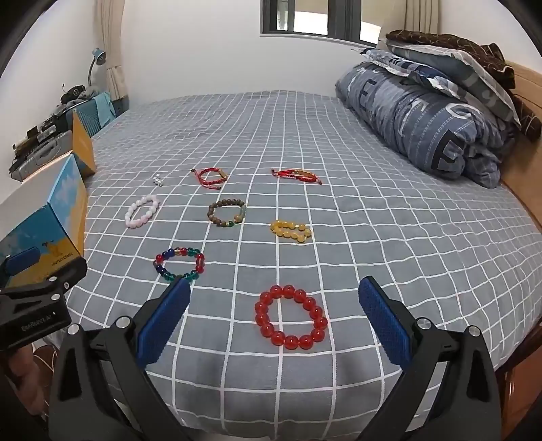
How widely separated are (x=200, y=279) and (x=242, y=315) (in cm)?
6.7

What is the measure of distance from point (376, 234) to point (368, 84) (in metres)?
0.737

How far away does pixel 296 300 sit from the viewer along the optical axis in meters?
0.210

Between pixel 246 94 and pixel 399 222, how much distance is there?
1.093 metres

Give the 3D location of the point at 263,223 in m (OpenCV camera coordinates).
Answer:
(-0.019, 0.004, 0.298)

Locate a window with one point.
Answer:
(318,20)

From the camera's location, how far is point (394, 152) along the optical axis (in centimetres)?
60.8

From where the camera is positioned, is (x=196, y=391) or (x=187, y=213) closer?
(x=196, y=391)

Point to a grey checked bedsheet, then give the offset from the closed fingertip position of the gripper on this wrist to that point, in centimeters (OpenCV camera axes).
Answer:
[372,237], offset (13.8, -1.3, 15.0)

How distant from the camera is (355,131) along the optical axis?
0.735 meters

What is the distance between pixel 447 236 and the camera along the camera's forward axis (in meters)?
0.269

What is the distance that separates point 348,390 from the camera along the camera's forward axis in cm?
12.8

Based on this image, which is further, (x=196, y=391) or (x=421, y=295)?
(x=421, y=295)

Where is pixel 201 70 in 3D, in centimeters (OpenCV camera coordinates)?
(-45.0, -90.3, 94.9)

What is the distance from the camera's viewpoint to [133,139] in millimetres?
672

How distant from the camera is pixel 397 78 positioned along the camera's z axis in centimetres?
55.2

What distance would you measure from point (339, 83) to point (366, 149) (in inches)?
26.15

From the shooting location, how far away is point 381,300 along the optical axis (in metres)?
0.084

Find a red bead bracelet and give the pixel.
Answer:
(291, 317)

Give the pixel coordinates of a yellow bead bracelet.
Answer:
[291,231]

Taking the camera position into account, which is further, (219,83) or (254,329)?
(219,83)
